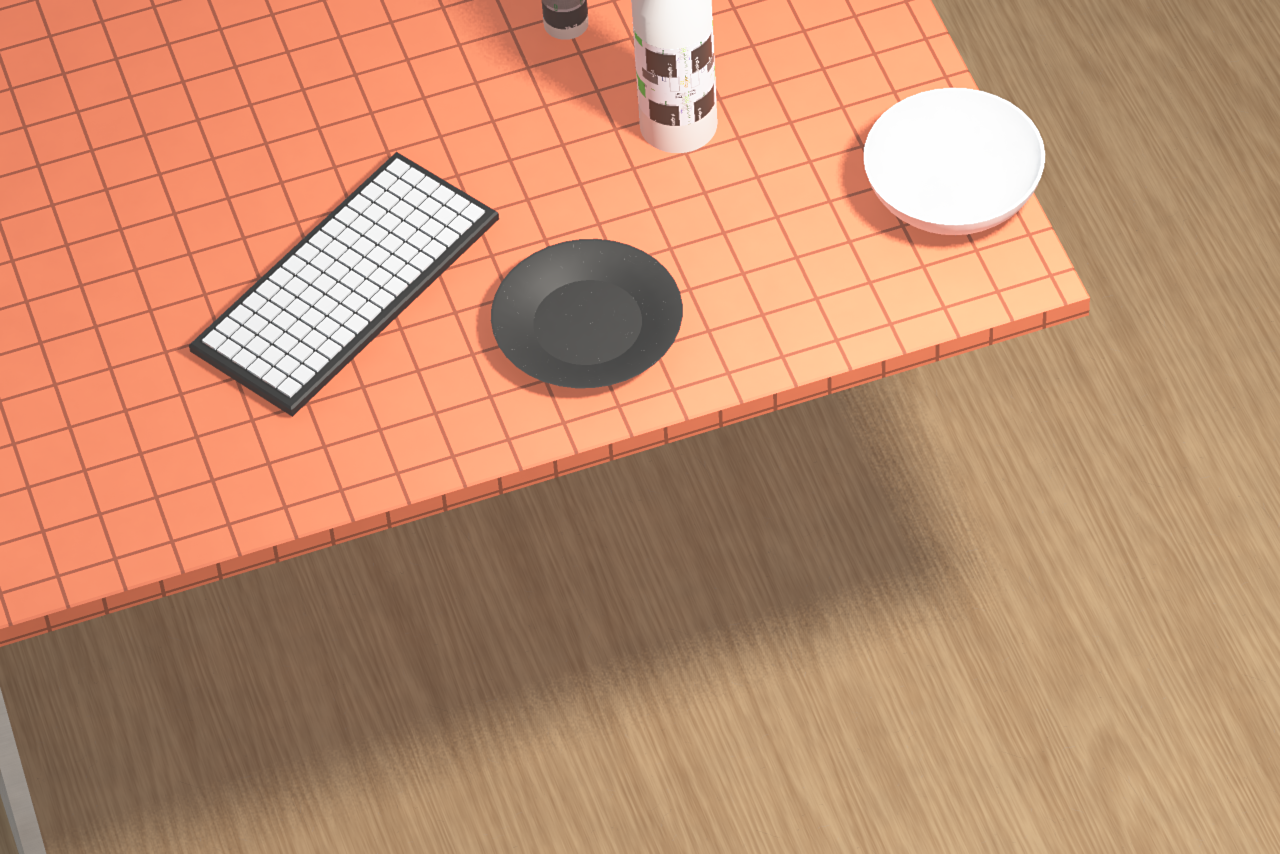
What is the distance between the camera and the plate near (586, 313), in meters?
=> 4.34
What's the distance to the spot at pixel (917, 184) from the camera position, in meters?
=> 4.42
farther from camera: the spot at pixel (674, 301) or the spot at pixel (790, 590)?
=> spot at pixel (790, 590)
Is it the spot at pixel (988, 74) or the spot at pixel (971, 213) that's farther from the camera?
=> spot at pixel (988, 74)
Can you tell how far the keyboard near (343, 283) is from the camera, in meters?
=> 4.36
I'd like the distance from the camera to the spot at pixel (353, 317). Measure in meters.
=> 4.33
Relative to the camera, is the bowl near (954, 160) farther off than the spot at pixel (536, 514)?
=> No
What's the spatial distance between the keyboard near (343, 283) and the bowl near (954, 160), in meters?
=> 0.60
